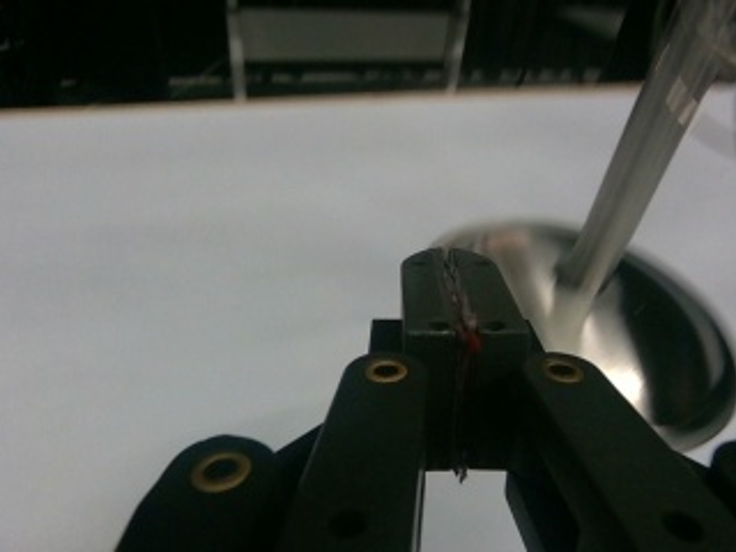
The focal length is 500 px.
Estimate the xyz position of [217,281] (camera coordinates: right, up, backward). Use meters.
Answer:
(-0.066, -0.003, -0.224)

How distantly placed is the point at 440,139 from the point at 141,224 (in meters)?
0.208

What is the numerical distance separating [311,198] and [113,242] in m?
0.101

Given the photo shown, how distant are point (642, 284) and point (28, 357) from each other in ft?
0.852

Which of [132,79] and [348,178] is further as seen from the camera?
[132,79]

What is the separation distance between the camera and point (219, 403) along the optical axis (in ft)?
0.579

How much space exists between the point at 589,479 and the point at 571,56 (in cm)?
234.2

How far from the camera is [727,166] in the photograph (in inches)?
14.49

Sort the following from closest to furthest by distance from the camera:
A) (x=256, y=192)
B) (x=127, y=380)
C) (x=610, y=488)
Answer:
(x=610, y=488) → (x=127, y=380) → (x=256, y=192)

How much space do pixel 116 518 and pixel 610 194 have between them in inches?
7.57

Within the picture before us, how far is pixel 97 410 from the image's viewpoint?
17.1cm

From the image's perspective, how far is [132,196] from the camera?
270 mm

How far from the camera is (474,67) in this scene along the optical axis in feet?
7.194

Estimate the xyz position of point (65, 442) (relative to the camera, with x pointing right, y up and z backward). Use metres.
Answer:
(-0.095, -0.052, -0.162)

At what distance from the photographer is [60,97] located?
70.79 inches

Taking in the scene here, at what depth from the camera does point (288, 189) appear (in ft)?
0.941

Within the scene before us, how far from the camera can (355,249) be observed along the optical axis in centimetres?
24.9

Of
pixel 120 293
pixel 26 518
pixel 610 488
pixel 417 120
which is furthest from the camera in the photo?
pixel 417 120

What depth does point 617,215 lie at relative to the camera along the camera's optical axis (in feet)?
0.594

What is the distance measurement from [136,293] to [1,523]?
0.094 m

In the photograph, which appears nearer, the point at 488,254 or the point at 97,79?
the point at 488,254

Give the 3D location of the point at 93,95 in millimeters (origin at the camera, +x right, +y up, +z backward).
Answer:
(-914, 604, -1717)

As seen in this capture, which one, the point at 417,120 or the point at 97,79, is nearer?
the point at 417,120
